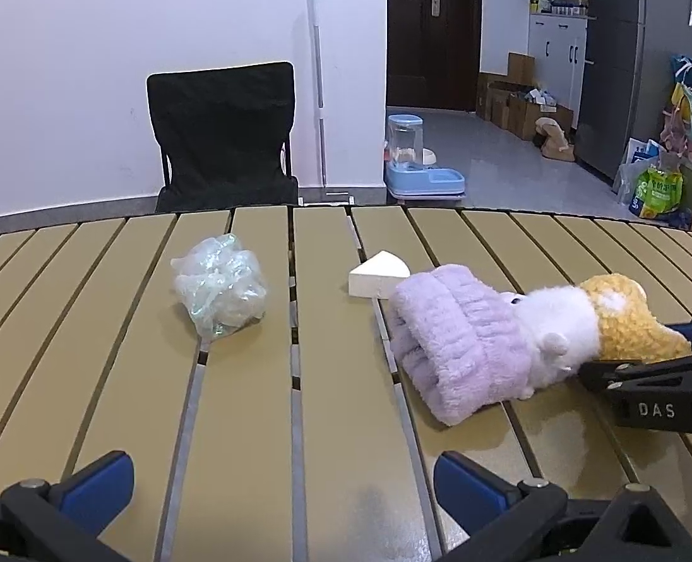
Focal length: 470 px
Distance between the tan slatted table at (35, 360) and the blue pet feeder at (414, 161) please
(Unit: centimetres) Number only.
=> 165.0
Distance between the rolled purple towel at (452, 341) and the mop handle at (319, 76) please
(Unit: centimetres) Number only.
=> 147.6
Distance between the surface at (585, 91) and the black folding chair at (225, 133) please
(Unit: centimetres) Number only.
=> 244.6
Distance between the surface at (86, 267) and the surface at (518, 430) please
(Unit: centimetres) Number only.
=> 37.0
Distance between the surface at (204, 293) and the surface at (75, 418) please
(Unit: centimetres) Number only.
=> 10.9
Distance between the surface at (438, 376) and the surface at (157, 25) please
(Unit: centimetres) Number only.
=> 159.4
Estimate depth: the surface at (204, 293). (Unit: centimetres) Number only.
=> 28.0
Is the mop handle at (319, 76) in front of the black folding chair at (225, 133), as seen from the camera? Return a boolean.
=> false
